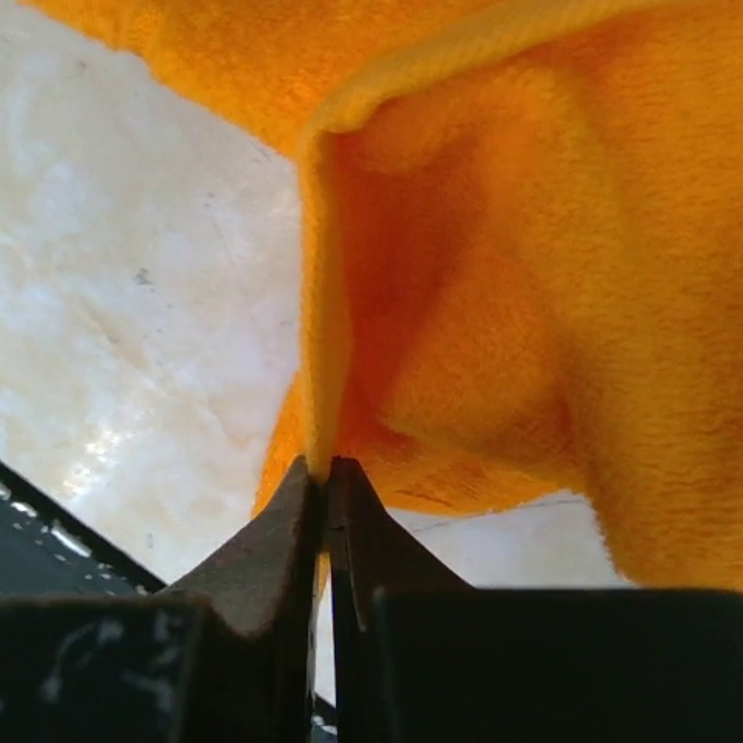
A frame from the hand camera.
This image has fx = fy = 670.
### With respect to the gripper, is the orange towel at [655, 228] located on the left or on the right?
right

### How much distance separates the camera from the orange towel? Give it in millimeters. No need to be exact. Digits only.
120

